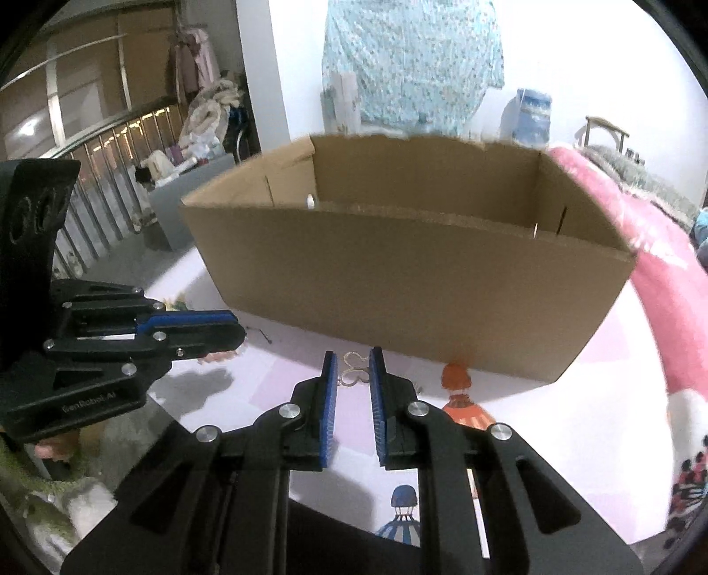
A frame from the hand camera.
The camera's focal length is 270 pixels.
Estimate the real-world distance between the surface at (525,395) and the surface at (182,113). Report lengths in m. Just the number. 2.652
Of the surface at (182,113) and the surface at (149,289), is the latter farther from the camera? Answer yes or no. no
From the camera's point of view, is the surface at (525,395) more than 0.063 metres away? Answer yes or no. yes
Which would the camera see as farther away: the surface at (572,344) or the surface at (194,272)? surface at (194,272)
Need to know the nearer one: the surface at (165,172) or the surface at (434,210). surface at (434,210)
